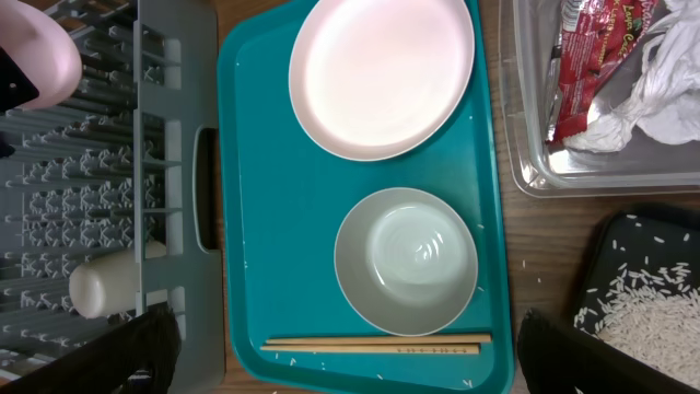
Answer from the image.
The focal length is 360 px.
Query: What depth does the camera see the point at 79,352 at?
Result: 6.7 centimeters
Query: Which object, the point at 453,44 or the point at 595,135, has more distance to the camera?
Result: the point at 453,44
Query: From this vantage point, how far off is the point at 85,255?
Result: 53.5 centimeters
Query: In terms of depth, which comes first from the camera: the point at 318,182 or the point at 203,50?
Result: the point at 318,182
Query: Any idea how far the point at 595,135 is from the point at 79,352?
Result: 30.6 centimeters
